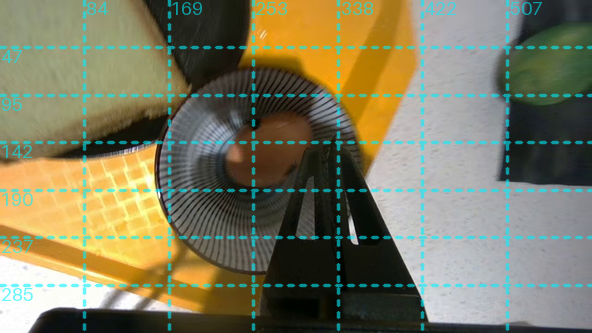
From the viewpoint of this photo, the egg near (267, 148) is 17.5cm away.
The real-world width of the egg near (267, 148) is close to 3.6cm.
